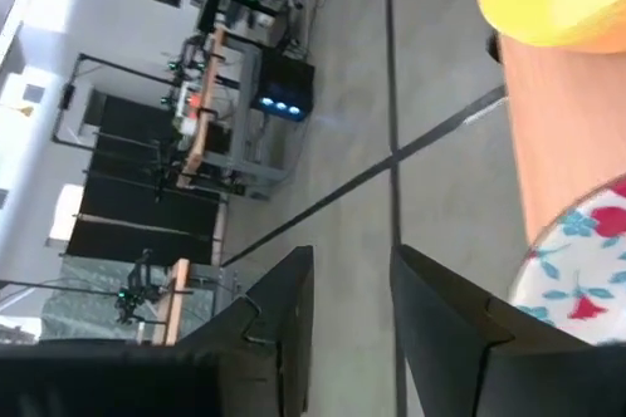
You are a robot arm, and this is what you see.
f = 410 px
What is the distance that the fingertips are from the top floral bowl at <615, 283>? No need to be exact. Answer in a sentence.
The distance separating the top floral bowl at <615, 283> from the fingertips is 4in.

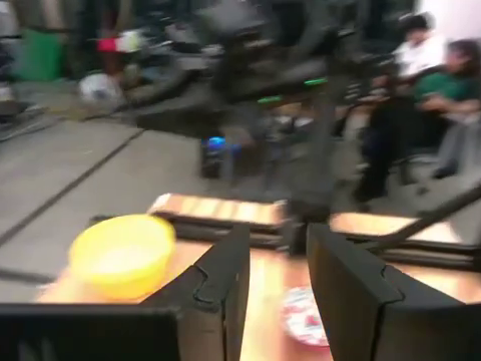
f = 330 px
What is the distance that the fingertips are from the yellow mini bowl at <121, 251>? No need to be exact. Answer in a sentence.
The distance separating the yellow mini bowl at <121, 251> from the fingertips is 13in.

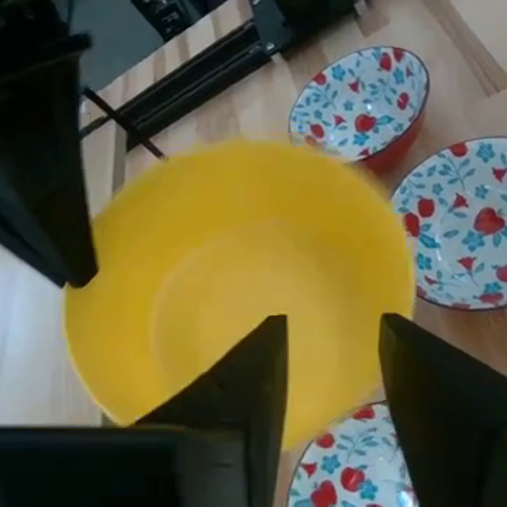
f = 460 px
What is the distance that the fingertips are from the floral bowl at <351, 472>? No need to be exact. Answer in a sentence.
The distance separating the floral bowl at <351, 472> from the fingertips is 8in.

